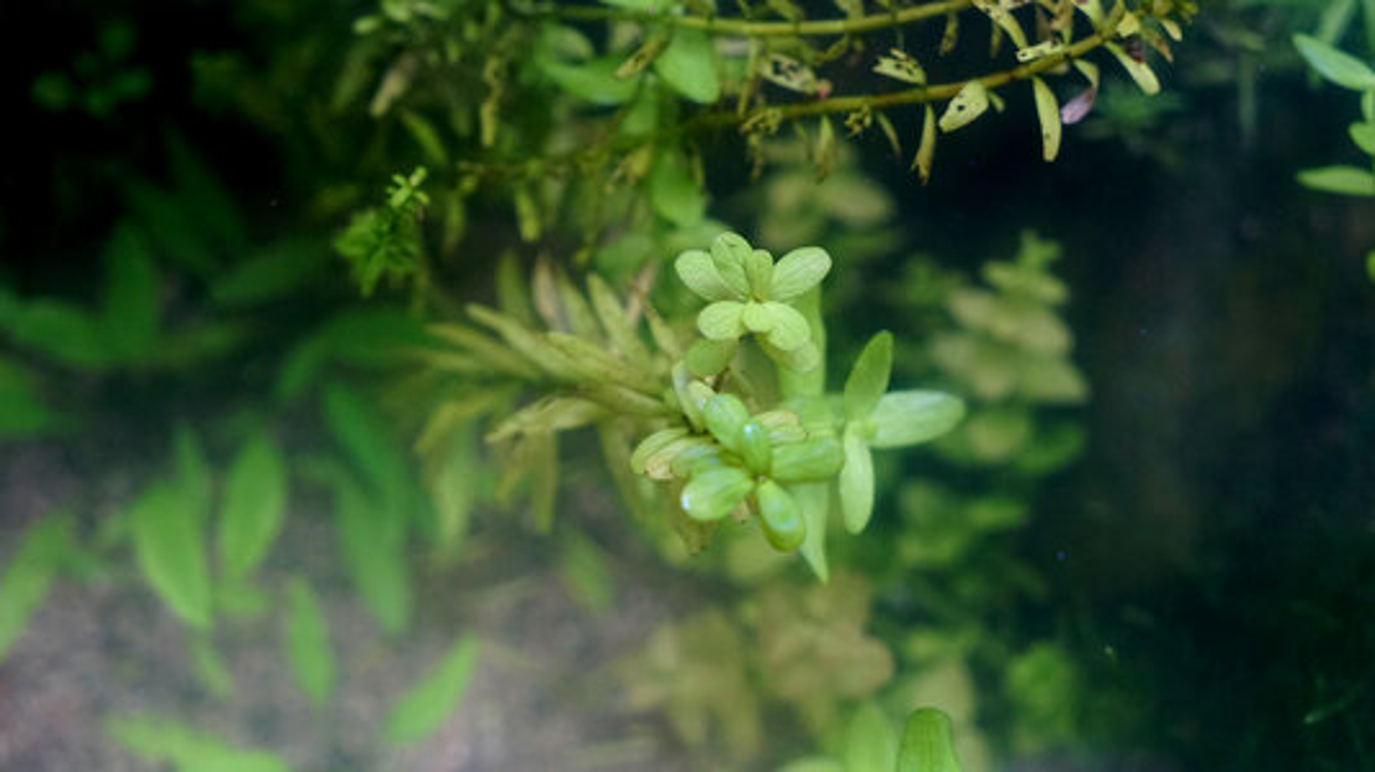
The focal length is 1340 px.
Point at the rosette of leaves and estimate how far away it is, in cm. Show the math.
Position in the image: (753, 302)
Edges: (678, 276), (804, 317)
Apparent size = √((804 - 678)² + (317 - 276)²) = 133 px
Real size ≈ 2.1 cm
Distance = focal length × real size / apparent size = 1340 × 2.1 / 133 = 21.2 cm
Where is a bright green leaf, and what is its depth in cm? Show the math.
Position in the image: (251, 508)
Edges: (235, 580), (263, 436)
Apparent size = √((263 - 235)² + (580 - 436)²) = 147 px
Real size ≈ 3.6 cm
Distance = focal length × real size / apparent size = 1340 × 3.6 / 147 = 32.8 cm
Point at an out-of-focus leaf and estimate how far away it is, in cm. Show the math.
Position in the image: (374, 554)
Edges: (341, 474), (400, 631)
Apparent size = √((400 - 341)² + (631 - 474)²) = 168 px
Real size ≈ 4.3 cm
Distance = focal length × real size / apparent size = 1340 × 4.3 / 168 = 34.3 cm
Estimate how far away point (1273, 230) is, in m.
0.293
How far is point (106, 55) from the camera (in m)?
0.333
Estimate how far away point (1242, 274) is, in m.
0.305
